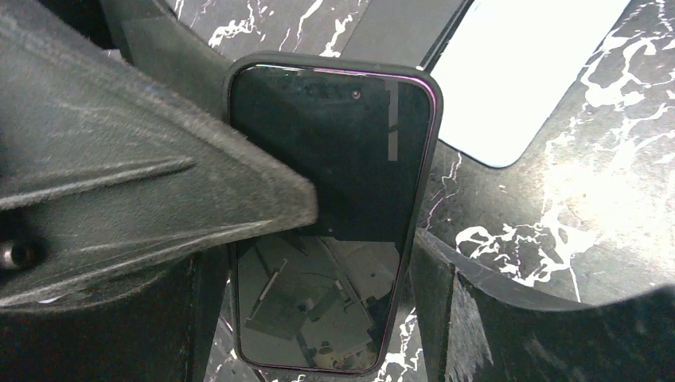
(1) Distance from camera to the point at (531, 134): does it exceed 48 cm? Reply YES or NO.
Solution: NO
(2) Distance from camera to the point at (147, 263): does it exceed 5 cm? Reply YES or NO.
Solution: YES
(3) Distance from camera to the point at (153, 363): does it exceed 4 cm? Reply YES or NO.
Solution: YES
